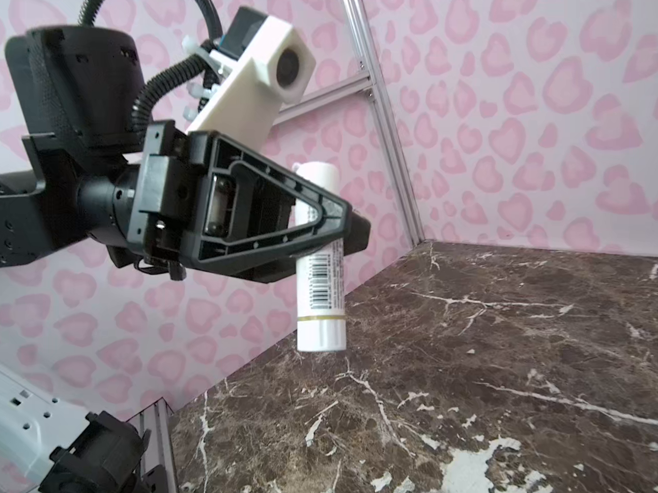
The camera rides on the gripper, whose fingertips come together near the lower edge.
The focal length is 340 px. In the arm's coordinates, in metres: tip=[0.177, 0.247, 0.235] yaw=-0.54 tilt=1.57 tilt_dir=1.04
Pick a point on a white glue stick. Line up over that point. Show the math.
White glue stick: at (321, 297)
Spot straight below the gripper: below the picture
Gap right in the picture ≈ 0.000 m
Gap up in the picture ≈ 0.086 m
Picture right, in the arm's axes = (cos(yaw), sin(yaw)) = (cos(-0.54), sin(-0.54)) = (0.858, -0.514)
Picture up, in the arm's axes = (-sin(yaw), cos(yaw)) = (0.514, 0.858)
Move = gap right × picture right + gap up × picture up = 0.000 × (0.858, -0.514) + 0.086 × (0.514, 0.858) = (0.044, 0.074) m
Target = tip + move = (0.177, 0.247) + (0.044, 0.074) = (0.221, 0.321) m
Length of the move = √(0.044² + 0.074²) = 0.086 m
Lined up before moving (within 0.02 m)? 0.086 ≥ 0.02, so no
